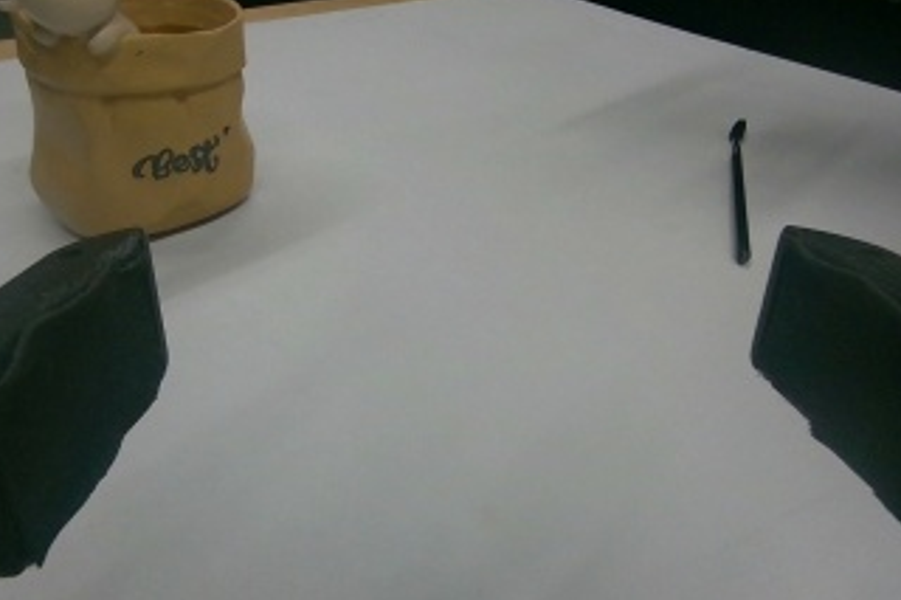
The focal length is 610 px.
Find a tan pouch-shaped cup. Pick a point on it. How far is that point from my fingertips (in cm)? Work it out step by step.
Where the fingertips would meet: pixel (471, 284), depth ≈ 11.2 cm
Tan pouch-shaped cup: pixel (142, 150), depth ≈ 21.3 cm
Forward = object depth - fingertip depth = 21.3 - 11.2 = 10.1 cm
Right of the fingertips ≈ -10.6 cm
Down from the fingertips ≈ -4.5 cm
Total distance = sqrt(forward^2 + right^2 + down^2) = sqrt(10.1^2 + (-10.6)^2 + (-4.5)^2) = 15.3 cm
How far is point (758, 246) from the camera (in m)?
0.28
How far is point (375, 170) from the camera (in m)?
0.30
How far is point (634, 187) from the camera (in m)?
0.32
